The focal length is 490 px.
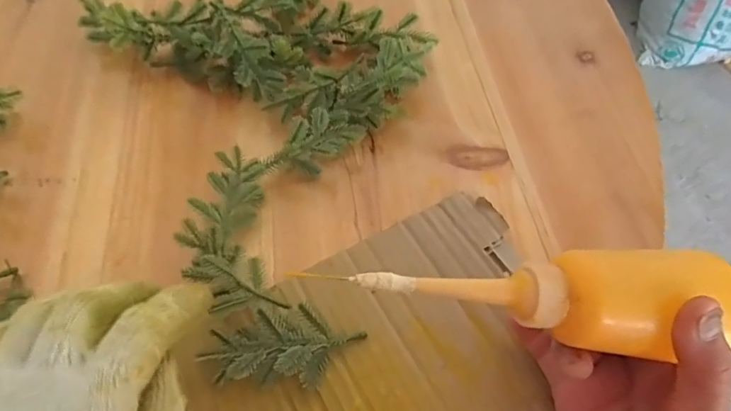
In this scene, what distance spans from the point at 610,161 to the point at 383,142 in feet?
0.594

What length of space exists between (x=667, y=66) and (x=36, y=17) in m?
1.846

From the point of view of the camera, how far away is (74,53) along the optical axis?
0.430m

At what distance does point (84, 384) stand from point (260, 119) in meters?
0.256

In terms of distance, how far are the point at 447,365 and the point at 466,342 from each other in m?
0.018

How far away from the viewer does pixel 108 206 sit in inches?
13.64

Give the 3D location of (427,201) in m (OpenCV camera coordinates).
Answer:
(0.045, -0.003, 0.360)

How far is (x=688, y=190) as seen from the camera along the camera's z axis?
1362mm

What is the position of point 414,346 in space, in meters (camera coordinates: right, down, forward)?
(0.029, 0.084, 0.293)

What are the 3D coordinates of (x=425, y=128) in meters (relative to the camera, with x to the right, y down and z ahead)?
(0.049, -0.063, 0.401)

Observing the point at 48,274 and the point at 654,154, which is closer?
the point at 48,274

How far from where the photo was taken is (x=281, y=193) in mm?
360

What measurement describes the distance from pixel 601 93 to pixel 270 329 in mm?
347

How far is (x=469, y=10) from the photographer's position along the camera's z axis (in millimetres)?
489

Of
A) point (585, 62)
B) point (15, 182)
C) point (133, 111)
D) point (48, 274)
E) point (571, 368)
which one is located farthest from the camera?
point (585, 62)

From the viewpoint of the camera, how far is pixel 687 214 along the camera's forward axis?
132.3cm

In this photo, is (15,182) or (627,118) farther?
(627,118)

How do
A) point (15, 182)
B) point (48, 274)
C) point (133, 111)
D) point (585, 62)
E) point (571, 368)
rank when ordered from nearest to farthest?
point (571, 368) < point (48, 274) < point (15, 182) < point (133, 111) < point (585, 62)

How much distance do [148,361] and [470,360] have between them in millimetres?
177

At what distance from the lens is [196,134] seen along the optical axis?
38.7cm

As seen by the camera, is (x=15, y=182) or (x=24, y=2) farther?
(x=24, y=2)

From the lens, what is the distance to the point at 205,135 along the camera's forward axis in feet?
1.272

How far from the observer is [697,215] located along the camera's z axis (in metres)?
1.317
